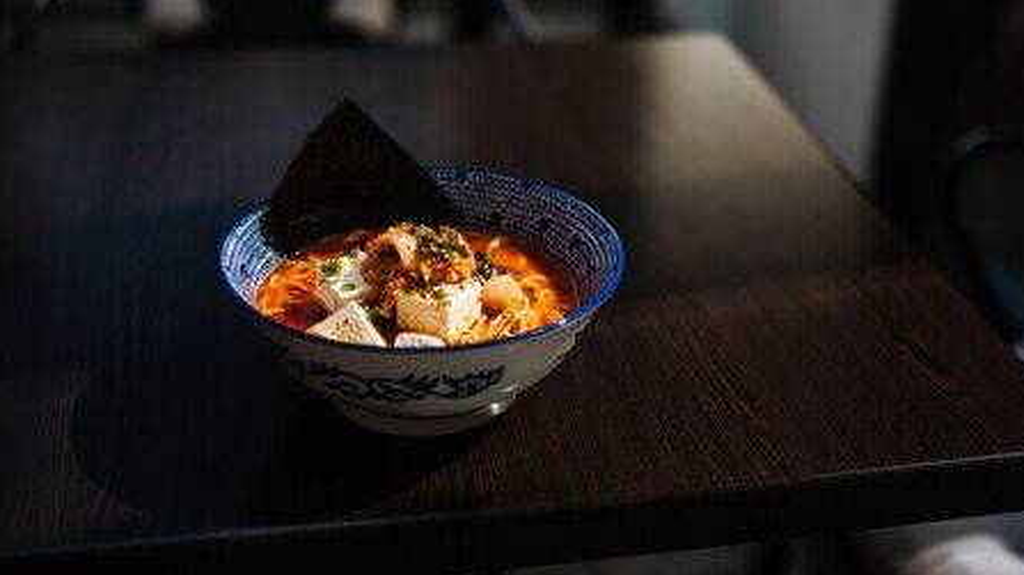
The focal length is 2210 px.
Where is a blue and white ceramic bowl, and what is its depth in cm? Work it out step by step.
Location: (443, 369)
Endpoints: (287, 365), (621, 255)
Apparent size = √((621 − 287)² + (365 − 255)²) = 352 px
True size ≈ 17.3 cm
Depth = focal length × true size ÷ apparent size = 2210 × 17.3 ÷ 352 = 108.6 cm
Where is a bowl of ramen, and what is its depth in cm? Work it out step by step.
Location: (434, 301)
Endpoints: (260, 328), (621, 269)
Apparent size = √((621 − 260)² + (328 − 269)²) = 366 px
True size ≈ 18.7 cm
Depth = focal length × true size ÷ apparent size = 2210 × 18.7 ÷ 366 = 112.9 cm
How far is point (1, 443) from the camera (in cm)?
111.2
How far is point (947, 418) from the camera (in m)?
1.164
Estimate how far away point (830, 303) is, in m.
1.280
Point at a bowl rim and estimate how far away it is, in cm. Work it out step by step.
Location: (436, 349)
Endpoints: (225, 289), (619, 262)
Apparent size = √((619 − 225)² + (289 − 262)²) = 395 px
True size ≈ 19.5 cm
Depth = focal length × true size ÷ apparent size = 2210 × 19.5 ÷ 395 = 109.1 cm
